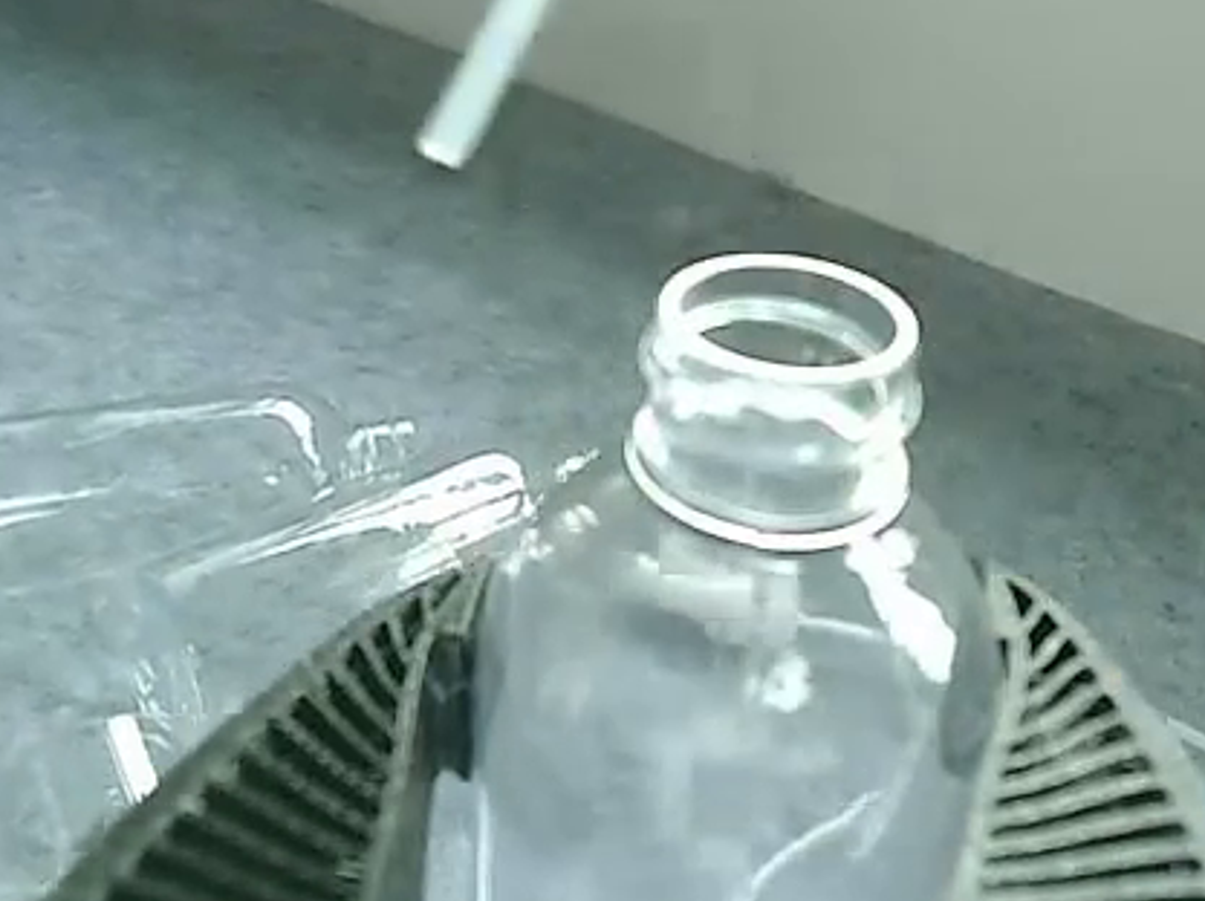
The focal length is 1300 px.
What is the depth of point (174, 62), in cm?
55.6
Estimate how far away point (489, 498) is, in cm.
34.0
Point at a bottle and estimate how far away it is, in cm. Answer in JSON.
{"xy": [738, 682], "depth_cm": 9.6}
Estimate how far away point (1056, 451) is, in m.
0.40
